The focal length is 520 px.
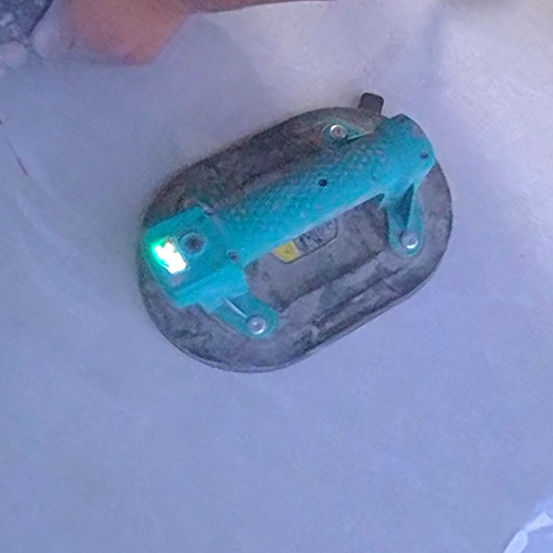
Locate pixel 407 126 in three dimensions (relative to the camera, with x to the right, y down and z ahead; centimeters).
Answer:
(8.5, -9.8, 32.4)

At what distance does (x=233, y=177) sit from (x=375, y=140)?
0.113 m

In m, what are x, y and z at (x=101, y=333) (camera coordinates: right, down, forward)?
(-0.138, 0.044, 0.422)

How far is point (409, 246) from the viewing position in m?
0.367

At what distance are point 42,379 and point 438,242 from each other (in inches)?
12.34

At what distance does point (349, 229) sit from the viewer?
1.248ft

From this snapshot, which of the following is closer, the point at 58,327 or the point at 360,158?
the point at 360,158

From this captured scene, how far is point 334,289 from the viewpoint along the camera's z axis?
1.195 feet

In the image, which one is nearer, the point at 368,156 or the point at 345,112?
the point at 368,156

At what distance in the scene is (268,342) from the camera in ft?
1.169

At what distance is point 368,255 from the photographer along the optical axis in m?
0.371

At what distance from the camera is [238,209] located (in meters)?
0.310

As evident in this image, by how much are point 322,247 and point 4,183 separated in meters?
0.253

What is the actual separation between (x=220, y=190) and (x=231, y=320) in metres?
0.095

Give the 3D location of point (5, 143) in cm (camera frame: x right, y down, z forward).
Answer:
(-21.1, -10.5, 40.4)

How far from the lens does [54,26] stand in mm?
363

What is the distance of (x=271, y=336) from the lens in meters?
0.357

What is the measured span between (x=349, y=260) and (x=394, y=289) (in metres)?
0.038

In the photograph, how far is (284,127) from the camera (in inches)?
15.60

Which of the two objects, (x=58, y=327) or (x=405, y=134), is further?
(x=58, y=327)

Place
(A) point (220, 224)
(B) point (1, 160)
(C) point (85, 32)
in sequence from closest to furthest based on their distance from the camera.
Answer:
(A) point (220, 224) → (C) point (85, 32) → (B) point (1, 160)

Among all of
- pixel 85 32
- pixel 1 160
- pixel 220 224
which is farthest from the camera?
pixel 1 160

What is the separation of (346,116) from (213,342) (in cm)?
20.0
